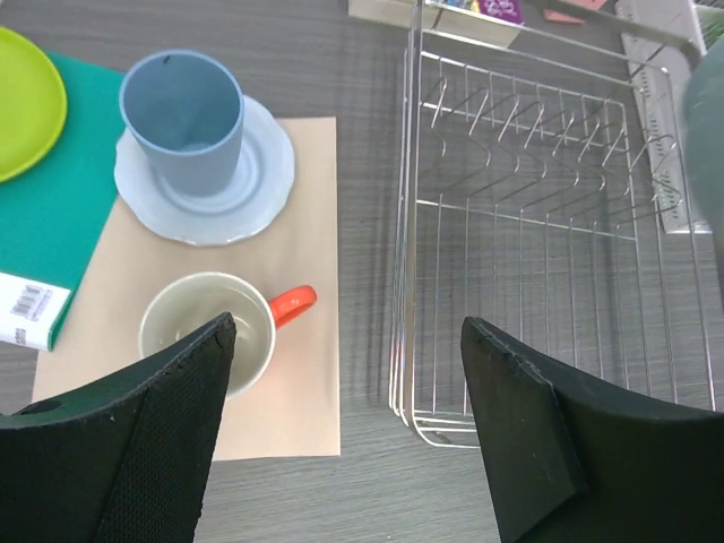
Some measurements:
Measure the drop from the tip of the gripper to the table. About 9.8 inches
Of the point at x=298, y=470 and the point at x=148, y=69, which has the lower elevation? The point at x=298, y=470
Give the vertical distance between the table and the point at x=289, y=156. About 1.0 inches
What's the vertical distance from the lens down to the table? About 15.5 inches
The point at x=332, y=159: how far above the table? About 0.7 inches
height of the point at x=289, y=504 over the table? About 0.0 inches
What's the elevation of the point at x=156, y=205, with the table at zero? About 0.7 inches
